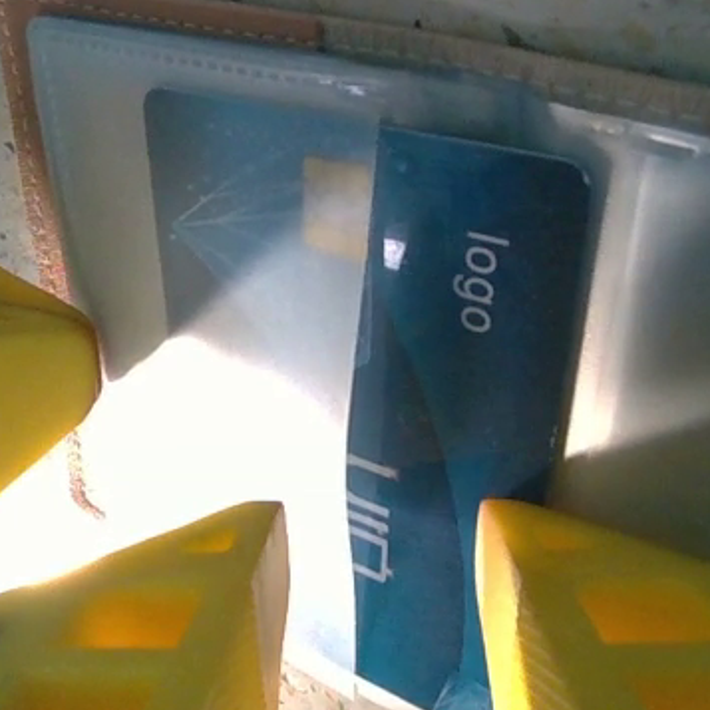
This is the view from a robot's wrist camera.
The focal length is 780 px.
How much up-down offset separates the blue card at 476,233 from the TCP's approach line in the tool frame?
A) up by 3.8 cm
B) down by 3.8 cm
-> A
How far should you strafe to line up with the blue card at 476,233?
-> right by 0.9 cm
